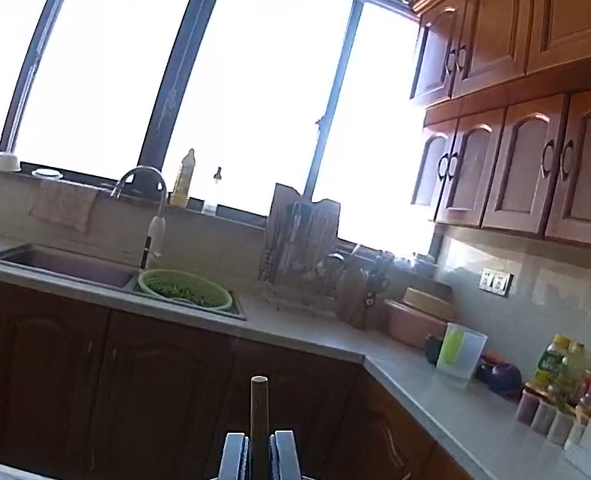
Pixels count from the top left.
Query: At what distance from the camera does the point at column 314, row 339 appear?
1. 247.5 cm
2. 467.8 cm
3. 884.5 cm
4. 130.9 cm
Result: 4
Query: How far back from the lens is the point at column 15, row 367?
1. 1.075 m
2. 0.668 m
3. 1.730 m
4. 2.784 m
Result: 1
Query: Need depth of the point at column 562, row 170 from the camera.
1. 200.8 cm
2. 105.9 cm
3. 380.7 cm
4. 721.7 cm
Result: 2
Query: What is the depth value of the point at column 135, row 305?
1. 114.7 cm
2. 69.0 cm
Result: 1
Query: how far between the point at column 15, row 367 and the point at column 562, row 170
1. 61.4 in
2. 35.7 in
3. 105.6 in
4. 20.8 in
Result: 1
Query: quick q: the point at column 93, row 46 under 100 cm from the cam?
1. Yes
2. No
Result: 2
